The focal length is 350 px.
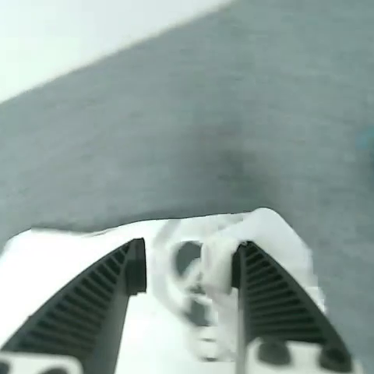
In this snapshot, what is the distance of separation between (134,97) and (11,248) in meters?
0.17

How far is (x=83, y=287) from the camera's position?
4.00 inches

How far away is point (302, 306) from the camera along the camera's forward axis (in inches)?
3.67

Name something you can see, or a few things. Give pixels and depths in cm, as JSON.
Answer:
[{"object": "white shirt", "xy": [74, 257], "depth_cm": 29.2}]

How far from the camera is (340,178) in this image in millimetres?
324

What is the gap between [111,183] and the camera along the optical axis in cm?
30.6

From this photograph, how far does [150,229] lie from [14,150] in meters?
0.15

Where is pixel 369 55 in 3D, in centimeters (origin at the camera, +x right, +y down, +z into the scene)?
(17.0, -12.3, 34.6)

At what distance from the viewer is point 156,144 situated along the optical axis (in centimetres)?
31.5

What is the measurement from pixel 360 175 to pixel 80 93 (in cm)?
26.6

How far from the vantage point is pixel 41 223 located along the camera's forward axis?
11.80 inches

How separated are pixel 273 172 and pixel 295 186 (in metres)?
0.02

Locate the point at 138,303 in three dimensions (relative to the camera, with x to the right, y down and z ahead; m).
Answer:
(-0.040, 0.096, 0.292)

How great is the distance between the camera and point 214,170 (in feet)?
1.03

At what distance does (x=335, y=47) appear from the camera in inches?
13.53

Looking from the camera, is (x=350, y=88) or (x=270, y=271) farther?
(x=350, y=88)

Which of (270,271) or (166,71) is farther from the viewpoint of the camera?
(166,71)

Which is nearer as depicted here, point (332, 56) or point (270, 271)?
point (270, 271)
